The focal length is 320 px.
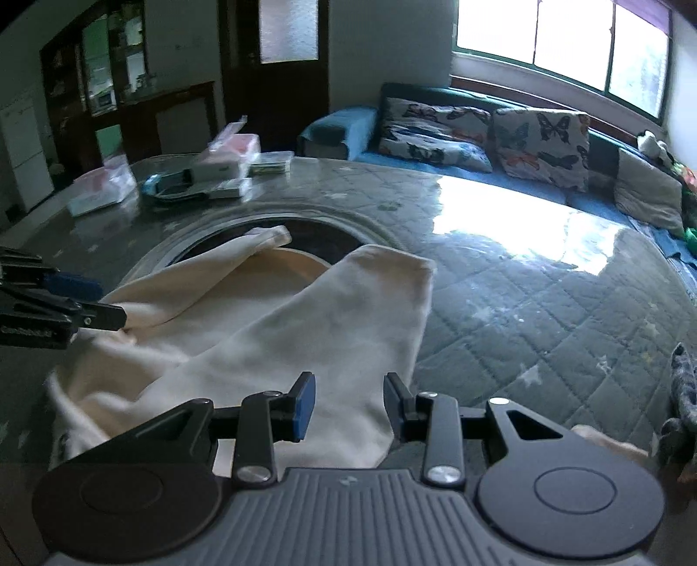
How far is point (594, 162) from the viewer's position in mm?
1433

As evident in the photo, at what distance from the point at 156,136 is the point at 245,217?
2555mm

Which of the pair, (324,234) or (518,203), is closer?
(324,234)

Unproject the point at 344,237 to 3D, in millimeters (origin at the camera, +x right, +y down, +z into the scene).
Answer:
(-5, -73, 359)

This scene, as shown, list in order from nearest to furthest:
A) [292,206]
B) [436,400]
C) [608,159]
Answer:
[436,400]
[292,206]
[608,159]

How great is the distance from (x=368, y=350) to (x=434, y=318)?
0.07m

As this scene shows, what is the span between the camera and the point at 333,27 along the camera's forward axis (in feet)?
4.96

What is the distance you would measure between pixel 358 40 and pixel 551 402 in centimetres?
219.8

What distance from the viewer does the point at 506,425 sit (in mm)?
71

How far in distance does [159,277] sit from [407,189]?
364 mm

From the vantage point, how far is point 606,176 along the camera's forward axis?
144.1cm

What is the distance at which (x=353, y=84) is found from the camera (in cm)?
174.9

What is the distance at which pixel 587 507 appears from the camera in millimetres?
37

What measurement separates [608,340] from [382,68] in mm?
2057

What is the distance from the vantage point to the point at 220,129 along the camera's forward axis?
2.21 meters

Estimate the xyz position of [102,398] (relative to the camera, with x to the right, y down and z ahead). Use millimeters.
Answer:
(-177, 69, 173)

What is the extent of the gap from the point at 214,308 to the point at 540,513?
10.96 inches

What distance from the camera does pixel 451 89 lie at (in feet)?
5.28

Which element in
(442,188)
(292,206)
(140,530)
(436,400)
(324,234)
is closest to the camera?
(140,530)

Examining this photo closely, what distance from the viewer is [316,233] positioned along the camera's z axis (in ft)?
1.20

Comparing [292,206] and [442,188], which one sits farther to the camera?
[442,188]

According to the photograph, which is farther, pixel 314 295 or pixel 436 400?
pixel 314 295

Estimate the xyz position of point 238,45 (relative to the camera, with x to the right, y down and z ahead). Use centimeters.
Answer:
(-87.1, -202.0, 182.6)
